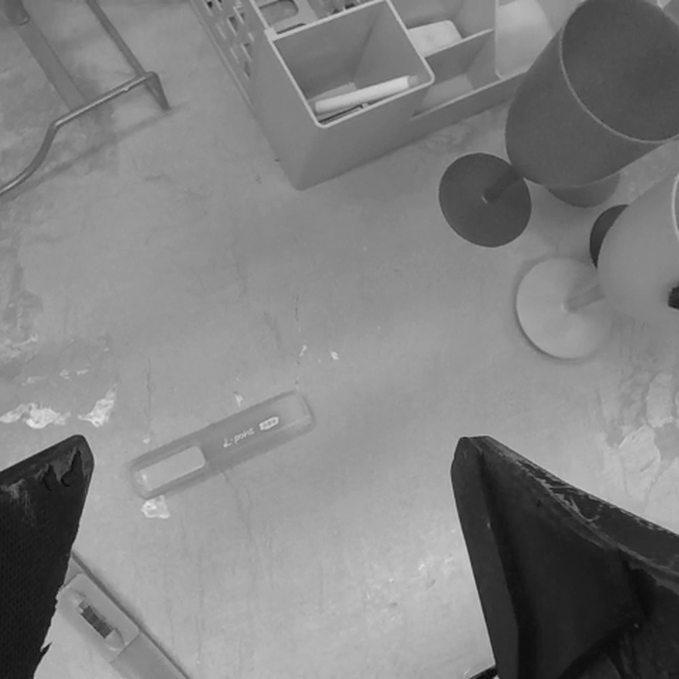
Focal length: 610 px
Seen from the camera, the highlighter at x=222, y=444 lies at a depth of 15.0 in.
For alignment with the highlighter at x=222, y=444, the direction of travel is left.
